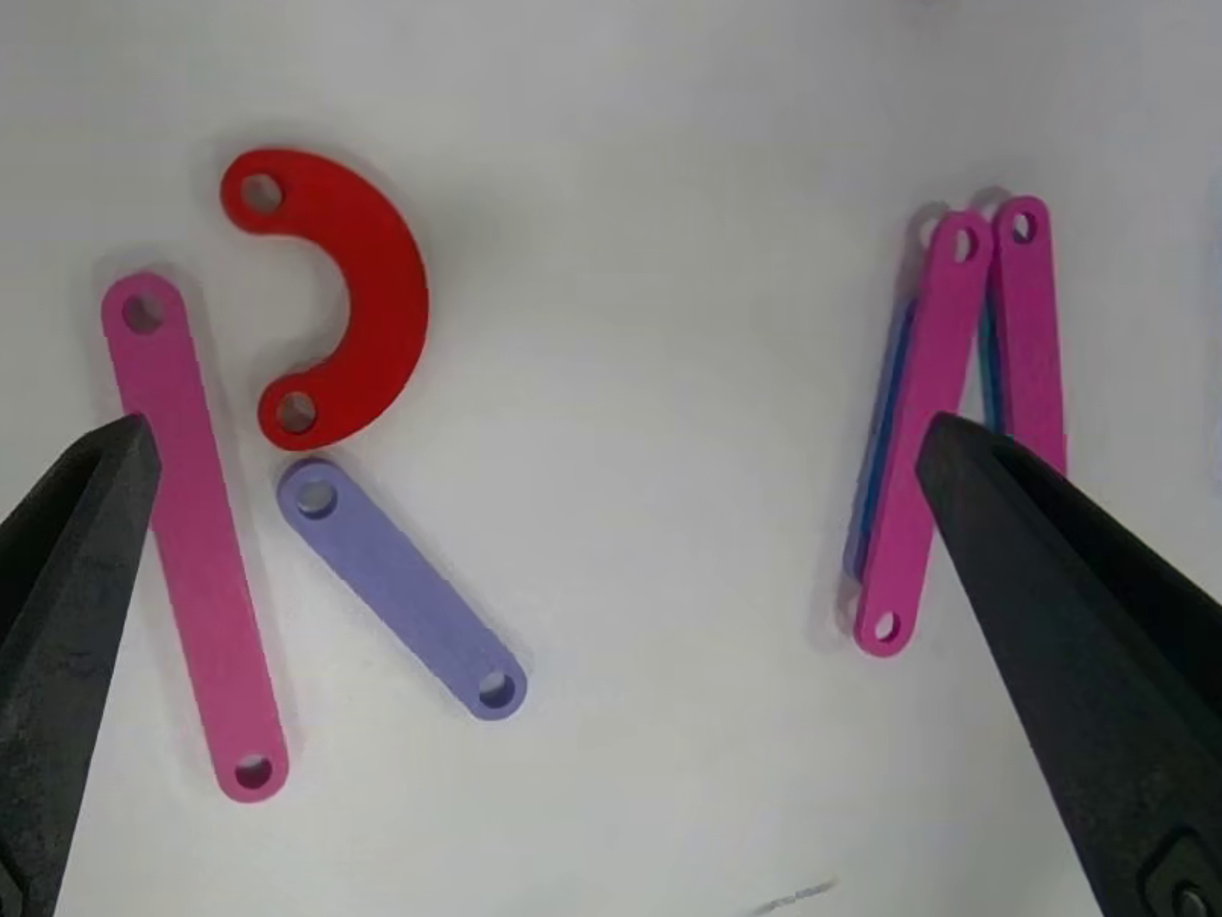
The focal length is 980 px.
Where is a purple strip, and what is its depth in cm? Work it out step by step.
Pixel: (403, 585)
Edges: (376, 614), (429, 562)
Size in pixels = sqrt((429 - 376)**2 + (614 - 562)**2) = 74 px
Physical size ~ 1.9 cm
Distance from the camera = focal length * physical size / size in pixels = 980 * 1.9 / 74 = 25.2 cm
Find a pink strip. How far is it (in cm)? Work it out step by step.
Pixel: (193, 532)
Edges: (134, 274), (256, 800)
Size in pixels = sqrt((256 - 134)**2 + (800 - 274)**2) = 540 px
Physical size ~ 13.0 cm
Distance from the camera = focal length * physical size / size in pixels = 980 * 13.0 / 540 = 23.6 cm
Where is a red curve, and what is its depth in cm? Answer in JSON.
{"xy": [366, 305], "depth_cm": 23.1}
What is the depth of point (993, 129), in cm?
28.4
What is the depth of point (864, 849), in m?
0.32
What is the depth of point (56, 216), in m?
0.21
